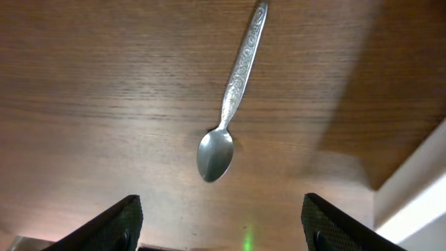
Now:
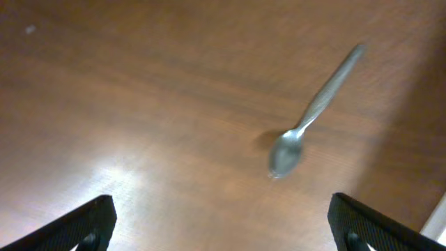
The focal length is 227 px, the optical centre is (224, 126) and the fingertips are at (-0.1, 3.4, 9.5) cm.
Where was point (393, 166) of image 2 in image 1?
[342, 139]
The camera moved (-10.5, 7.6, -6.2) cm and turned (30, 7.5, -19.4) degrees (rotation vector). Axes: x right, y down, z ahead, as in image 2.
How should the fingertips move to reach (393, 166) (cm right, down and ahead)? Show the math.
In image 1: (342, 139)
Lens distortion: small
Corrected for the turn = (342, 139) rotated by (-30, -7.5, 19.4) degrees = (294, 312)
Shift in y = 312 - 166 = 146 px
Pixels from centre = 312 - 126 = 186 px
Depth = (focal length × move down - pixels from centre × move ahead) / shift = (227 × 7.6 - 186 × (-6.2)) / 146 = (1725.2 - (-1153.2)) / 146 = 2878.4 / 146 = 19.7 cm
Right of the camera ≈ 14.9 cm
Down from the camera ≈ 3.5 cm
From the fingertips = (right, down, depth) - fingertips = (14.9, 3.5, 19.7) - (-0.1, 3.4, 9.5) = (15.0, 0.1, 10.2) cm
Is that point where the fingertips would close? no
